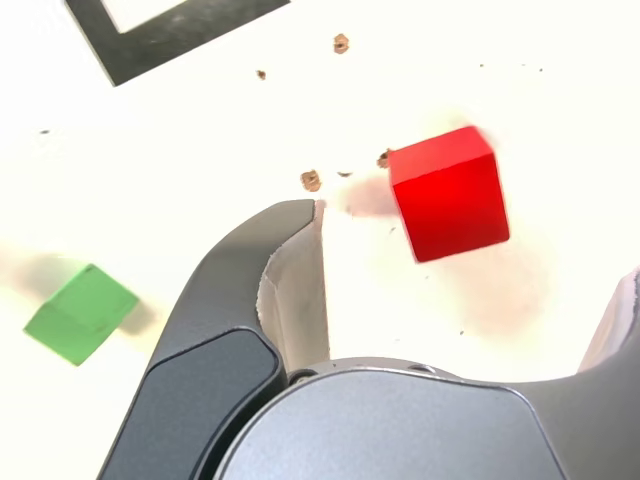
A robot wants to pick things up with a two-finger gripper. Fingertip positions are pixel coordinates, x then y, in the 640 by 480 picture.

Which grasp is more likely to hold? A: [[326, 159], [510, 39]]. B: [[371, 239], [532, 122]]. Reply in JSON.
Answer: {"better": "B", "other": "misses"}

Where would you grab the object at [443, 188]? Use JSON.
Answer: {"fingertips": [[378, 204], [514, 166]]}

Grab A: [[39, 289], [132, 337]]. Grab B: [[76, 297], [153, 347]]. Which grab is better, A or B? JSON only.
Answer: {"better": "A", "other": "finger_hits_object"}

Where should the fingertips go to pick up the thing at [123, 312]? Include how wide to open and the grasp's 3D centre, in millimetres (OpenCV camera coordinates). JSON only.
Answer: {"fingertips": [[49, 275], [137, 328]], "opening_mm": 64, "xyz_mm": [-146, 41, 255]}

